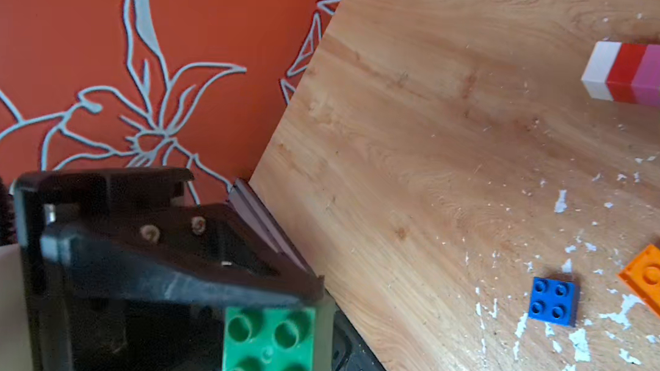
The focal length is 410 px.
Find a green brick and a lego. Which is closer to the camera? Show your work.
Green brick: pixel (275, 341), depth: about 12.2 cm
Lego: pixel (657, 280), depth: about 29.1 cm
Compare the depths: 12.2 < 29.1
Closer to the camera: green brick
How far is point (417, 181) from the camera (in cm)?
46.7
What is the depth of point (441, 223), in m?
0.434
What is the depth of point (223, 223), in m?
0.171
